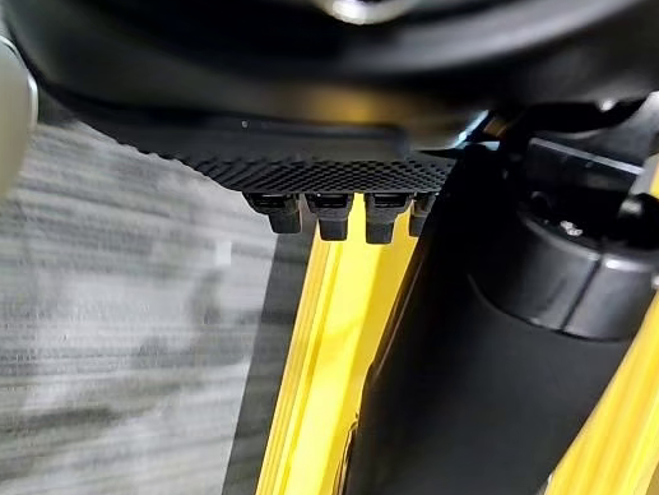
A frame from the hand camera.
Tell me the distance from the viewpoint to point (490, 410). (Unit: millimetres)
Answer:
It's roughly 72 millimetres from the lens.
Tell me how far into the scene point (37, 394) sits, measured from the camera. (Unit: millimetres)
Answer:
Point (37, 394) sits about 555 millimetres away.
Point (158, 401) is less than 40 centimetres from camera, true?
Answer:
no
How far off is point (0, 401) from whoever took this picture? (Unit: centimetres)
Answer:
53.1 centimetres or so.
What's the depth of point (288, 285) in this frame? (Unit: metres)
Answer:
I'd estimate 0.771 metres.
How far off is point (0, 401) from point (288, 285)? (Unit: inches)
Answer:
About 17.5 inches.
